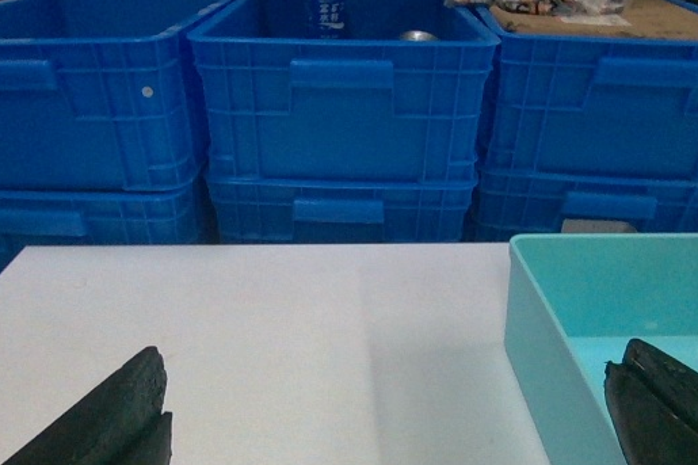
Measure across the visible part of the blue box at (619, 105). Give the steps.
True size ~ 15.6 cm
Endpoints: (615, 175), (623, 39)
Apparent size = sqrt((623 - 615)**2 + (175 - 39)**2) = 136 px
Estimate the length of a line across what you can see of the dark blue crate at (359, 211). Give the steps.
True size ~ 29.2 cm
Endpoints: (215, 209), (464, 214)
Apparent size = sqrt((464 - 215)**2 + (214 - 209)**2) = 249 px
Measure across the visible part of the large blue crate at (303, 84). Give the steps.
True size ~ 28.9 cm
Endpoints: (203, 84), (483, 84)
Apparent size = 483 - 203 = 280 px
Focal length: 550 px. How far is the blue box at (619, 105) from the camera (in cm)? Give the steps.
Distance from the camera = focal length * true size / apparent size = 550 * 15.6 / 136 = 63.1 cm
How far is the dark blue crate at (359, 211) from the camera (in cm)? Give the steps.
Distance from the camera = focal length * true size / apparent size = 550 * 29.2 / 249 = 64.5 cm
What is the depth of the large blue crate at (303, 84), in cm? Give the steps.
Distance from the camera = focal length * true size / apparent size = 550 * 28.9 / 280 = 56.8 cm
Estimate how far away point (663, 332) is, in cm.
46.4
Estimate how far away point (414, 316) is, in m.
0.50
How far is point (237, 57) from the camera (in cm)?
55.2
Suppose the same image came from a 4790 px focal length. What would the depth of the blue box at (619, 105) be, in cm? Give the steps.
Distance from the camera = focal length * true size / apparent size = 4790 * 15.6 / 136 = 549.4 cm
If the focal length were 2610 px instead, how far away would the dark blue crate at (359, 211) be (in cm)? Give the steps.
Distance from the camera = focal length * true size / apparent size = 2610 * 29.2 / 249 = 306.1 cm
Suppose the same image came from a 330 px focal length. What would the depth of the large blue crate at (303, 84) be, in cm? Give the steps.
Distance from the camera = focal length * true size / apparent size = 330 * 28.9 / 280 = 34.1 cm
